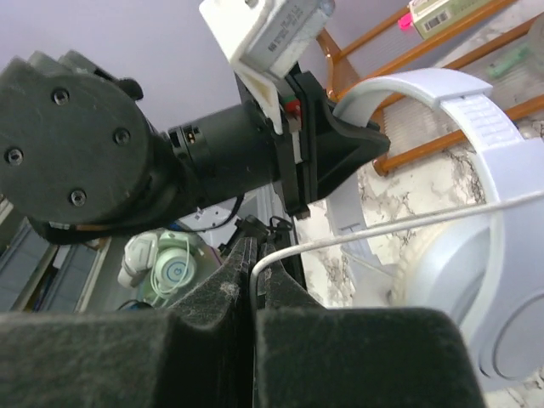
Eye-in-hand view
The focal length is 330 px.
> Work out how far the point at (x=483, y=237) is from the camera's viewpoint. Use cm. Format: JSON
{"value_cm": 15.2}
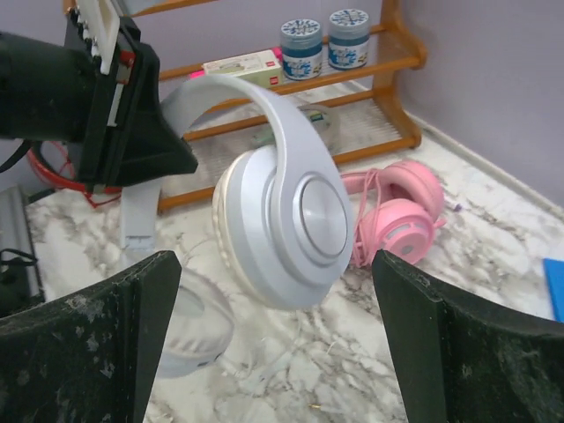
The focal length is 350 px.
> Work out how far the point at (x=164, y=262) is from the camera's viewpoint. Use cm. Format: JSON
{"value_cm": 13.6}
